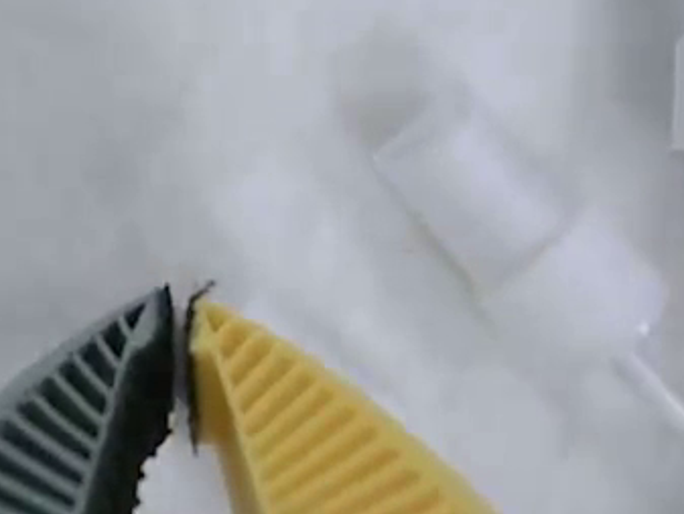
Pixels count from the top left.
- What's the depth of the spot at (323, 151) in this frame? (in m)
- ~0.138 m.
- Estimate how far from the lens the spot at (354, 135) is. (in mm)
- ~139 mm.
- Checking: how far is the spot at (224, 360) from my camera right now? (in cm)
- ~11.5 cm.
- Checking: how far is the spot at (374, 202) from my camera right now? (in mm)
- ~140 mm.
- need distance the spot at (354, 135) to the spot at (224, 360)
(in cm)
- ~4.3 cm.
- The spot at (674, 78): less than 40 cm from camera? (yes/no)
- Yes.
